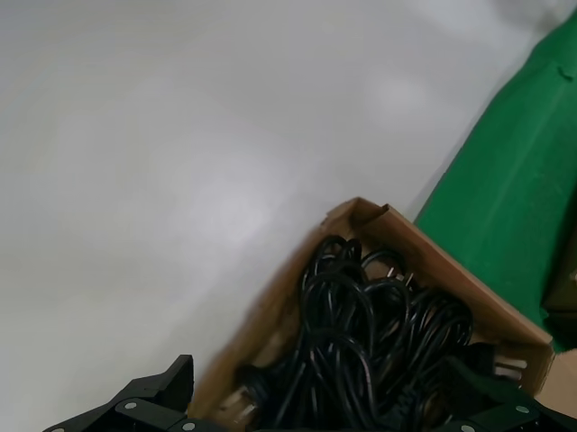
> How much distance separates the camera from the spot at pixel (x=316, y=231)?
0.288 meters.
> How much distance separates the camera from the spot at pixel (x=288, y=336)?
0.293 meters.
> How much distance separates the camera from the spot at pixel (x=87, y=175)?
0.288 meters.
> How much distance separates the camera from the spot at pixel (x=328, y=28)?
0.387 meters.
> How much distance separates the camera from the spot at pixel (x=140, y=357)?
0.264 meters.
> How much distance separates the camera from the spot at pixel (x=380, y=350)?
0.273 meters.
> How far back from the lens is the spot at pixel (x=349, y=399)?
0.226 meters.
